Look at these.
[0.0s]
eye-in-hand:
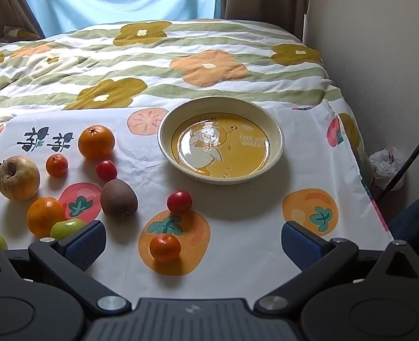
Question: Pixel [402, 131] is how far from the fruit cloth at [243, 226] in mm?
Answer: 780 mm

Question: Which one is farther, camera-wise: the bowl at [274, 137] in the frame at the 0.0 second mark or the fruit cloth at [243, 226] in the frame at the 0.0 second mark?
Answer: the bowl

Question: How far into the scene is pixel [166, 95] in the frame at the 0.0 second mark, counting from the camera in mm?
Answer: 851 mm

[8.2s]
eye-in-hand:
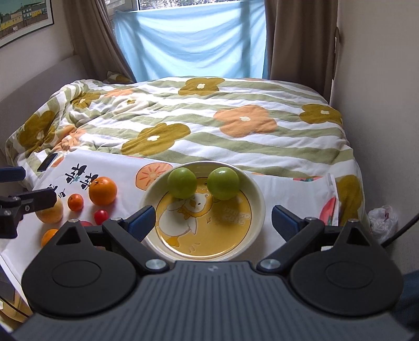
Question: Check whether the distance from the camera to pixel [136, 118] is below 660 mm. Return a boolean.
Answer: false

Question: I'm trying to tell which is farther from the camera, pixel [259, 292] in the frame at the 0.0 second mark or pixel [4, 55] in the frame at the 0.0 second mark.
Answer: pixel [4, 55] in the frame at the 0.0 second mark

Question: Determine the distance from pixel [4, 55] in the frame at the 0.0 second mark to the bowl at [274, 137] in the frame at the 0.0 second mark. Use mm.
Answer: 1422 mm

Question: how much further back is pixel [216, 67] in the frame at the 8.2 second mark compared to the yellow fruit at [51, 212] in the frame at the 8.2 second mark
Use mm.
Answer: 1197 mm

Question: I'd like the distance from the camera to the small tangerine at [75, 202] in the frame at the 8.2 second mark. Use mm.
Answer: 324 mm

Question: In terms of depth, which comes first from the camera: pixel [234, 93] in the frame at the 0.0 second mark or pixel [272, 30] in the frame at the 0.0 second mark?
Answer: pixel [234, 93] in the frame at the 0.0 second mark

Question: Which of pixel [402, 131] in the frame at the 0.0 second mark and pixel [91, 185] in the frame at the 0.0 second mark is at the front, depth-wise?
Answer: pixel [91, 185] in the frame at the 0.0 second mark

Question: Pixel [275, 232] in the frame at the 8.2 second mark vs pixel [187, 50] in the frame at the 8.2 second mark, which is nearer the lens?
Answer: pixel [275, 232] in the frame at the 8.2 second mark

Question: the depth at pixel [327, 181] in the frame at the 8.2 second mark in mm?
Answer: 317 mm

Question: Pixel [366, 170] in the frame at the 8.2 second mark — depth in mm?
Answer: 734 mm

